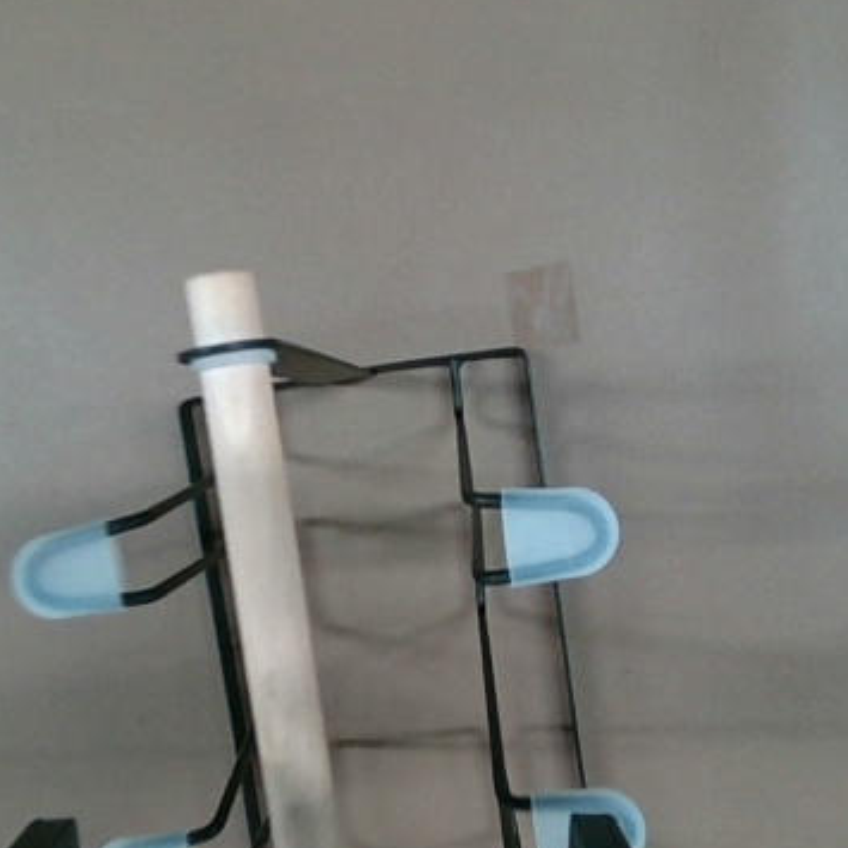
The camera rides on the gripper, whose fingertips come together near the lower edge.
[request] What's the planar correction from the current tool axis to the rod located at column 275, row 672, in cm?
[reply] The gripper should go 1.1 cm to the left and 2.7 cm up.
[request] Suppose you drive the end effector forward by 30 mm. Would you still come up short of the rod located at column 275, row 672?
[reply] no
